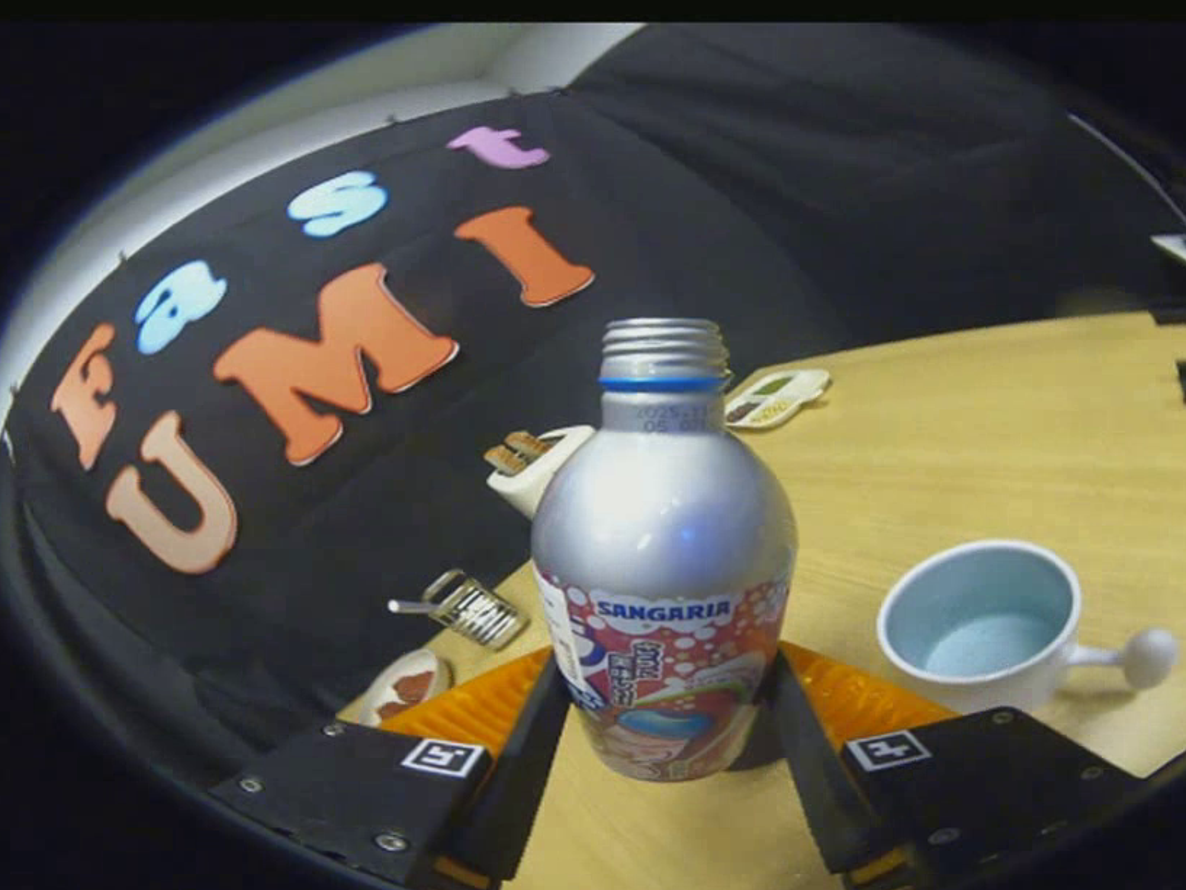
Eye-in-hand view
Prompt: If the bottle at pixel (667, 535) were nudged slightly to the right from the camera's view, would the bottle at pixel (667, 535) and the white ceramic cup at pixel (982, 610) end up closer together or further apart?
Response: Closer together.

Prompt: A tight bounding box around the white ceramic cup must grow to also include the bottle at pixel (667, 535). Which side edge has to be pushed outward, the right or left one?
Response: Left.

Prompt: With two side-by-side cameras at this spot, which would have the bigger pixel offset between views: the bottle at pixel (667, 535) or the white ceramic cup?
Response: The bottle.

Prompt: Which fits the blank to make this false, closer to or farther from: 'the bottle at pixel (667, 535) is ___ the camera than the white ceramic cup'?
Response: Farther from.

